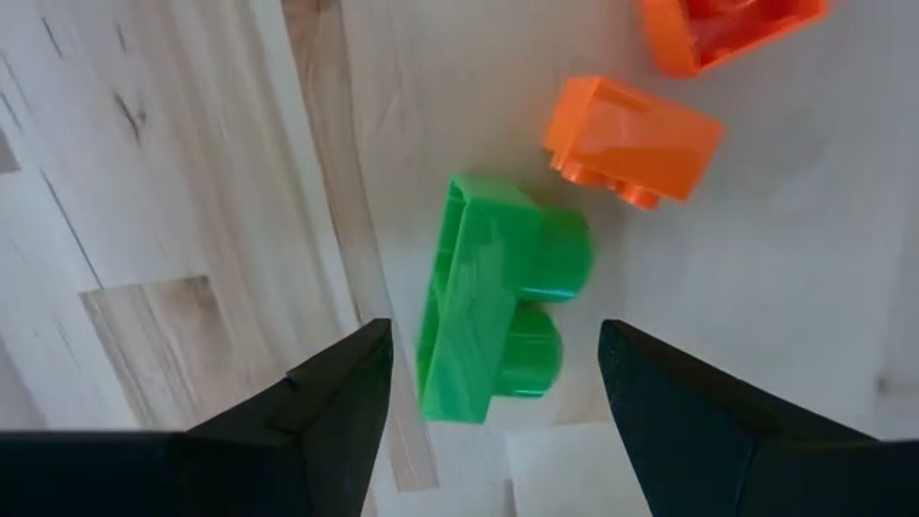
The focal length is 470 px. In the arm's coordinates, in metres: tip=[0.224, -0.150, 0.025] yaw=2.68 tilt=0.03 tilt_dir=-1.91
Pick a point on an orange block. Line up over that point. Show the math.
Orange block: pixel (632, 138)
Going straight down, the gripper lands at: (502, 324)
Gap right in the image: about 0.028 m
Gap up in the image: about 0.046 m
Image right, in the arm's axes = (cos(yaw), sin(yaw)) = (cos(2.68), sin(2.68)) = (-0.895, 0.445)
Image up, in the arm's axes = (-sin(yaw), cos(yaw)) = (-0.445, -0.895)
Move = gap right * image right + gap up * image up = 0.028 * (-0.895, 0.445) + 0.046 * (-0.445, -0.895) = (-0.046, -0.029) m
New position = tip + move = (0.224, -0.150) + (-0.046, -0.029) = (0.178, -0.179) m
Length of the move = sqrt((-0.046)^2 + (-0.029)^2) = 0.054 m
Lined up to begin with (within 0.02 m)? 0.054 >= 0.02, so no
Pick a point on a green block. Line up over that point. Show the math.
Green block: pixel (496, 303)
Going straight down, the gripper lands at: (502, 324)
Gap right in the image: about -0.002 m
Gap up in the image: about 0.006 m
Image right, in the arm's axes = (cos(yaw), sin(yaw)) = (cos(2.68), sin(2.68)) = (-0.895, 0.445)
Image up, in the arm's axes = (-sin(yaw), cos(yaw)) = (-0.445, -0.895)
Move = gap right * image right + gap up * image up = -0.002 * (-0.895, 0.445) + 0.006 * (-0.445, -0.895) = (-0.001, -0.006) m
New position = tip + move = (0.224, -0.150) + (-0.001, -0.006) = (0.223, -0.156) m
Length of the move = sqrt((-0.001)^2 + (-0.006)^2) = 0.006 m
Lined up to begin with (within 0.02 m)? 0.006 < 0.02, so yes
